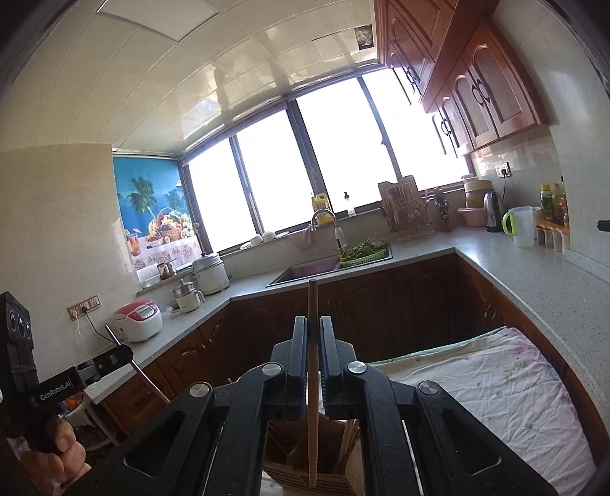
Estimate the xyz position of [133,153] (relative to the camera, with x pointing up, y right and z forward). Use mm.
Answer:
(990, -1619, 1532)

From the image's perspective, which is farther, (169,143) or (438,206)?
(169,143)

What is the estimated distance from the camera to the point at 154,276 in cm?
154.8

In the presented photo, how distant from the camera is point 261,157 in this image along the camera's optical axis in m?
1.990

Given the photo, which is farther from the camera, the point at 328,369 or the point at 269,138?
the point at 269,138

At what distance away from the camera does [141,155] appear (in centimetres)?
162.5

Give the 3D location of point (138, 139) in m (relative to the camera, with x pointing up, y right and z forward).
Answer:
(1.042, -1.464, 1.397)

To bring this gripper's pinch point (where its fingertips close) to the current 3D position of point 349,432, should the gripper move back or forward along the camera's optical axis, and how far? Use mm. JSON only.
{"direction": "forward", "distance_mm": 95}

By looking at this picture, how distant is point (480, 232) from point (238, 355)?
171.9cm

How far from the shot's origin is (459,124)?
3.128 feet

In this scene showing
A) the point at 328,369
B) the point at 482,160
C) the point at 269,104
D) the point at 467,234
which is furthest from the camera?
the point at 269,104

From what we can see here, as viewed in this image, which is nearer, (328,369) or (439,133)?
(328,369)

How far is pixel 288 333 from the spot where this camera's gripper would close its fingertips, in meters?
1.392

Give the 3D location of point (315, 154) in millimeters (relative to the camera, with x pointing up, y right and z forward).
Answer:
(906, 43, 1840)

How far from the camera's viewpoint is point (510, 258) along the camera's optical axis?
0.657 m

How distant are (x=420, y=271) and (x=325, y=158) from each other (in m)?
1.238

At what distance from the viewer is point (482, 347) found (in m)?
0.413

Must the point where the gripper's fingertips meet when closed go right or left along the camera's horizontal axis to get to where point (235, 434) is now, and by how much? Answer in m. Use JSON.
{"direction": "left", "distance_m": 0.021}

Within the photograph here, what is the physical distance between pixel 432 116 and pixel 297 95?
3.776 feet

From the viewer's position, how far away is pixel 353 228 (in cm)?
168.9

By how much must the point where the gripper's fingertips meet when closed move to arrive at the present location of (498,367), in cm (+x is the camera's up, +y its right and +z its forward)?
(-18.5, 39.2, 20.5)

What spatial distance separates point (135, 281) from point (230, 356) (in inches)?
34.54

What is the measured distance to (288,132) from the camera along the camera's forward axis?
1860 millimetres

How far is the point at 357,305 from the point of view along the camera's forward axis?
50.32 inches

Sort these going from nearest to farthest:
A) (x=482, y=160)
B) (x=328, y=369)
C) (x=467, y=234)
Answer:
1. (x=328, y=369)
2. (x=467, y=234)
3. (x=482, y=160)

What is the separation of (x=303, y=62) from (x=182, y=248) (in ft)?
6.394

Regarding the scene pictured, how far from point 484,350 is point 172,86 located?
77.32 inches
